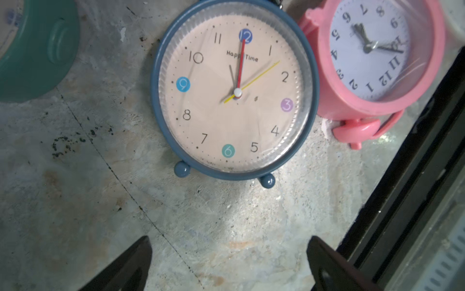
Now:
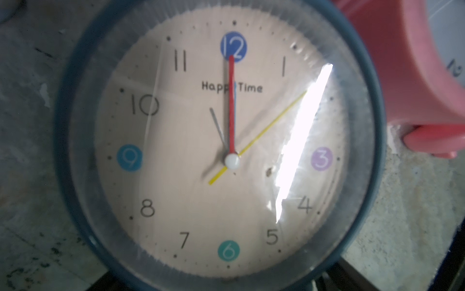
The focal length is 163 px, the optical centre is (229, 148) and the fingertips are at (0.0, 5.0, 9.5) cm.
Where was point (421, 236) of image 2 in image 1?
[336, 204]
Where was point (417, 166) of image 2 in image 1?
[340, 152]
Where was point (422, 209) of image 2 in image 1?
[339, 184]
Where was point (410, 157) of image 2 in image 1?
[336, 144]
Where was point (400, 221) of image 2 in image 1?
[324, 188]
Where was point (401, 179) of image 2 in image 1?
[328, 157]
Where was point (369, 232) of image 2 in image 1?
[302, 189]
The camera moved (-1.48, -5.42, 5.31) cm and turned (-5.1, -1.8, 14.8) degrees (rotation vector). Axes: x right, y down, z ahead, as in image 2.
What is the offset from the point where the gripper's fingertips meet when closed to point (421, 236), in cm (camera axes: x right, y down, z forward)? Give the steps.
In image 1: (336, 204)
Lens distortion: small
With the camera's turn undone = (336, 204) rotated by (5.1, 1.8, -14.8) degrees = (350, 160)
Parallax in y = 160 - 236 = -76 px
Pixels from centre = 160 - 148 = 12 px
Depth = (focal length × move down - pixels from centre × move ahead) / parallax = (163 × (-5.42) - 12 × 5.31) / (-76) = (-883.46 - 63.72) / (-76) = -947.18 / (-76) = 12.5 cm
Right of the camera ≈ 14.8 cm
Down from the camera ≈ 6.3 cm
From the fingertips = (right, down, depth) - fingertips = (14.8, 6.3, 12.5) - (0.0, 5.0, 9.5) = (14.8, 1.3, 3.0) cm
Would closing now pinch that exact spot? no
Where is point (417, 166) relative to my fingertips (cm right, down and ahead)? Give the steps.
In image 1: (340, 152)
Lens distortion: small
With the camera's turn undone = (340, 152) rotated by (5.1, 1.8, -14.8) degrees = (344, 107)
Parallax in x = 344 - 417 = -73 px
Pixels from centre = 344 - 229 = 115 px
Depth = (focal length × move right - pixels from centre × move ahead) / parallax = (163 × (-1.48) - 115 × 5.31) / (-73) = (-241.24 - 610.65) / (-73) = -851.89 / (-73) = 11.7 cm
Right of the camera = (x - centre x) × depth / focal length = (417 - 229) × 11.7 / 163 = 13.5 cm
Down from the camera = (y - centre y) × depth / focal length = (166 - 148) × 11.7 / 163 = 1.3 cm
From the fingertips = (right, down, depth) - fingertips = (13.5, 1.3, 11.7) - (0.0, 5.0, 9.5) = (13.5, -3.7, 2.2) cm
Would closing now pinch that exact spot? no
